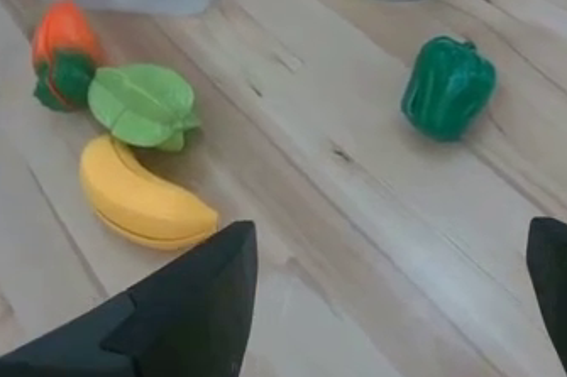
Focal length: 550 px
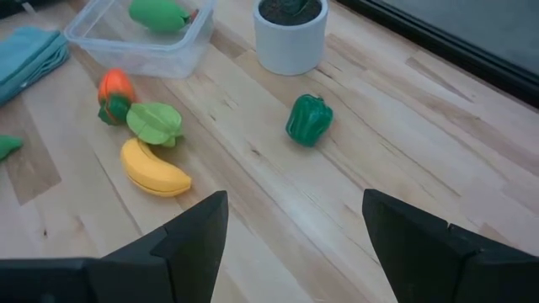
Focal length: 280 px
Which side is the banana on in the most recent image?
left

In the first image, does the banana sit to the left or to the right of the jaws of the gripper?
left

